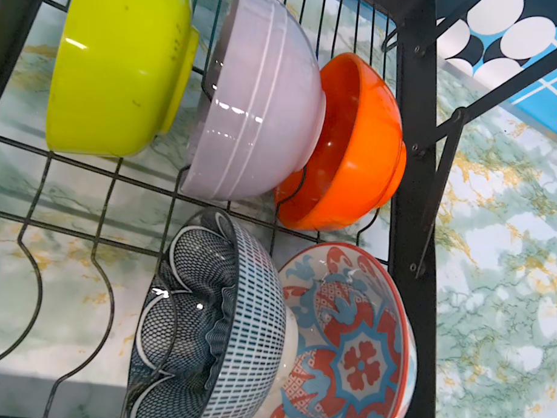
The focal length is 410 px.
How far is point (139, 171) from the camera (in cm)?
27.7
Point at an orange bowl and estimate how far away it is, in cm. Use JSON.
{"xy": [347, 180], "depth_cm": 22.9}
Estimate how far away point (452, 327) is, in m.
0.38
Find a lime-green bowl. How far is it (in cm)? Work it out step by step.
Location: (129, 43)
Endpoints: (64, 26), (193, 58)
Size in the image = √((193 - 64)² + (58 - 26)²) = 133 px
Physical size ≈ 6.0 cm
Depth = focal length × physical size / size in the image = 410 × 6.0 / 133 = 18.5 cm
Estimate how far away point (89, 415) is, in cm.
23.1
